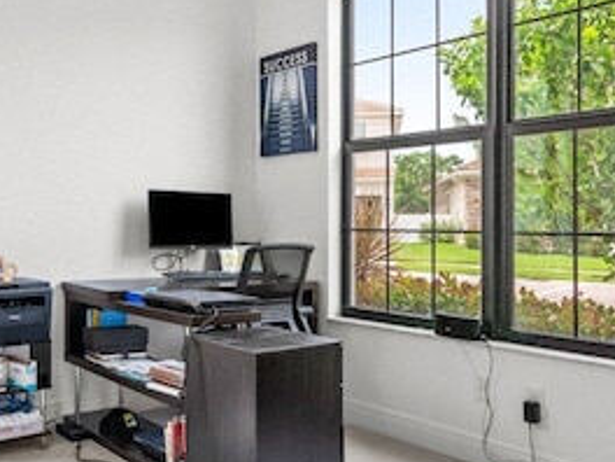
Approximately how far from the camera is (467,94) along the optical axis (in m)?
3.77

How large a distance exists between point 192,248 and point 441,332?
1.48 m

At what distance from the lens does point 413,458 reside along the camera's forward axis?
3715 millimetres

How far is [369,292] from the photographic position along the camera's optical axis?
4283mm

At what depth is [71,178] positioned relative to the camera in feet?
12.9

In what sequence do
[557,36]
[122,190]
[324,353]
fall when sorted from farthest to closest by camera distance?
[122,190]
[557,36]
[324,353]

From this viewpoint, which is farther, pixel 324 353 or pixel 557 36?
pixel 557 36

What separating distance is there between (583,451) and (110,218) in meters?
2.51

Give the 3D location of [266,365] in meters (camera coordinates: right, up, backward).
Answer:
(-0.15, -0.46, -2.63)

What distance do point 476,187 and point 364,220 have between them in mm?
756

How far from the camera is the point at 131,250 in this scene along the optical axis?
165 inches

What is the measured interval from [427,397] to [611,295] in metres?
1.01

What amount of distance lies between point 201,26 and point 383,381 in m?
2.31

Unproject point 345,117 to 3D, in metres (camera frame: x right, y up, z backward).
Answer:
(0.20, 0.66, -4.39)

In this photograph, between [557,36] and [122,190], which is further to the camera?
[122,190]

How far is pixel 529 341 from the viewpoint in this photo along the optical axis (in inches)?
138

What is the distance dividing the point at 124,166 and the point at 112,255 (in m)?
0.51

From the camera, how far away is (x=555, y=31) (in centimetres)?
345

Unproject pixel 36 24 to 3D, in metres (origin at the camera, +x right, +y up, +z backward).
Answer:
(-1.45, 1.11, -3.77)

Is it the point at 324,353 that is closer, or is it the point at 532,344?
the point at 324,353

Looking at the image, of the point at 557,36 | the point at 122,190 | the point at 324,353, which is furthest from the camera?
the point at 122,190

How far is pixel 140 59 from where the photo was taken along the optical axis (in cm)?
423

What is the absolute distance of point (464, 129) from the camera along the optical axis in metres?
3.75
